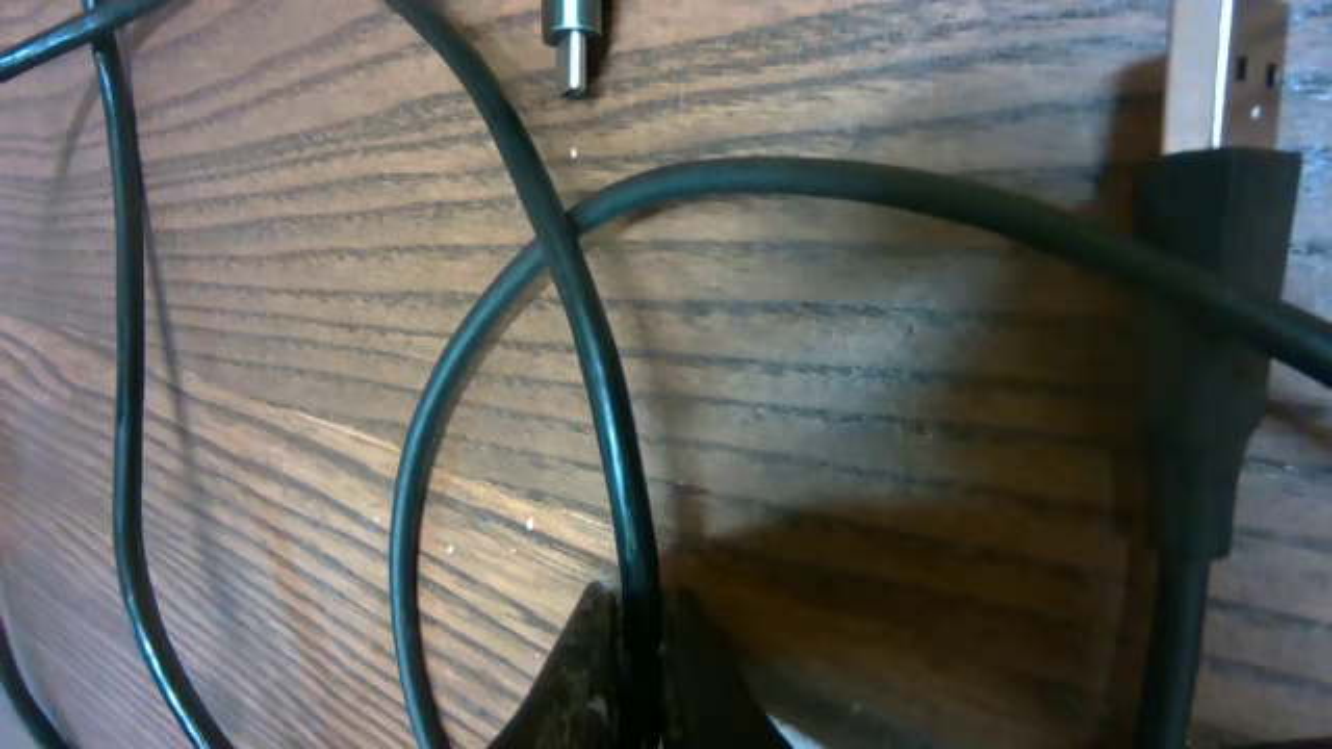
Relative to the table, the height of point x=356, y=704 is 0.0 centimeters.
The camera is 8.6 centimeters above the table.
